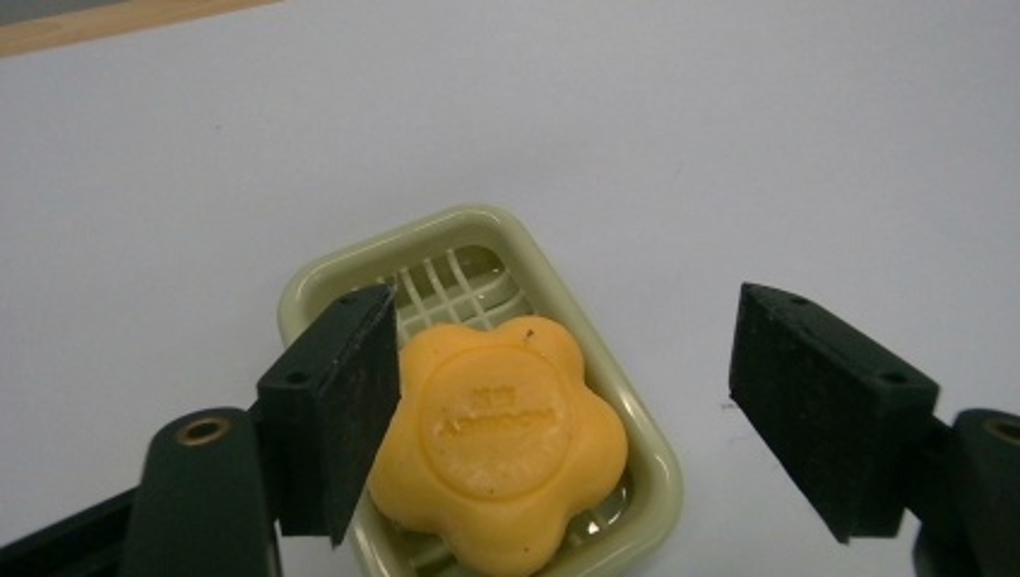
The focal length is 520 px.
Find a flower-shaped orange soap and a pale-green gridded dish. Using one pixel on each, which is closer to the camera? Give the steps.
Flower-shaped orange soap: at (501, 438), depth ≈ 12.3 cm
Pale-green gridded dish: at (475, 236), depth ≈ 18.4 cm
Comparison: 12.3 < 18.4
Closer to the camera: flower-shaped orange soap
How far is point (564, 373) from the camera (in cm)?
13.5
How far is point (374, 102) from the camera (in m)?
0.254
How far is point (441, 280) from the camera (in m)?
0.186
